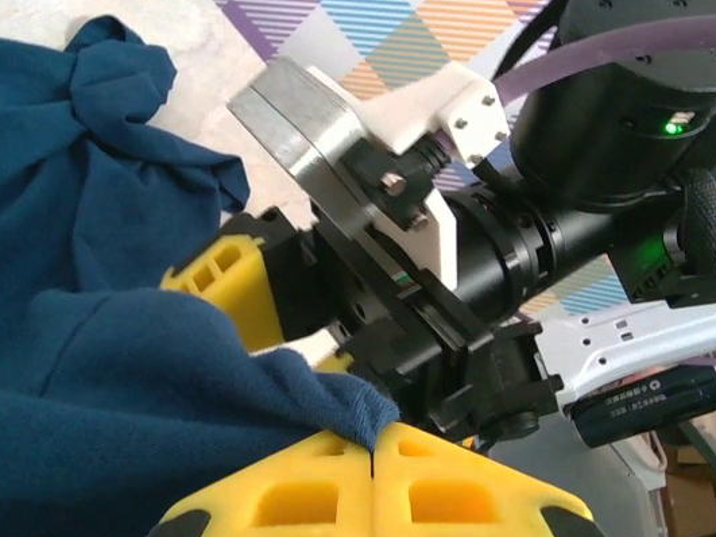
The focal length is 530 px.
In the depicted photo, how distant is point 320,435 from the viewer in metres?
0.084

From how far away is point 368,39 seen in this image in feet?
2.168

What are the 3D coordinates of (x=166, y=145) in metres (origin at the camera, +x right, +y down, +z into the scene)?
(-0.147, -0.095, 0.405)

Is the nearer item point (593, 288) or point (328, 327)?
point (328, 327)

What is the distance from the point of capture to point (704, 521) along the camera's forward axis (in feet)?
8.273

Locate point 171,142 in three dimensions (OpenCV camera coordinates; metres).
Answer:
(-0.144, -0.098, 0.410)

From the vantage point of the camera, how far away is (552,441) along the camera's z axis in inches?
27.64

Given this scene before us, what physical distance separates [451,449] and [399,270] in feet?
0.320

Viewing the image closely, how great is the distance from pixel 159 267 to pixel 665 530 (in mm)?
877

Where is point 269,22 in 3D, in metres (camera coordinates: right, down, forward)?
(-0.118, -0.325, 0.689)

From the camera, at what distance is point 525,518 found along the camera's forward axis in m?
0.062

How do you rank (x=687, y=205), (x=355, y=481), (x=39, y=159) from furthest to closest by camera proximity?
(x=39, y=159) → (x=687, y=205) → (x=355, y=481)

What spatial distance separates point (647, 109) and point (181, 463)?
149 millimetres

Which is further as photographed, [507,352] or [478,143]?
[507,352]

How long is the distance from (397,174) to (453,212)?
0.070 meters

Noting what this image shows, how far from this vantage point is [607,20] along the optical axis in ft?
0.515

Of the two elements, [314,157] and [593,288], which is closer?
[314,157]

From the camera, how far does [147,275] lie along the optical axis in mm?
364

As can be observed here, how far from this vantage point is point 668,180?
7.80 inches

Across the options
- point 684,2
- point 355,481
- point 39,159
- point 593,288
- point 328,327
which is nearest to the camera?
point 355,481

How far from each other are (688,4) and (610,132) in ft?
0.173

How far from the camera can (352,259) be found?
0.178m

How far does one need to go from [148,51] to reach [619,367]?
457 mm
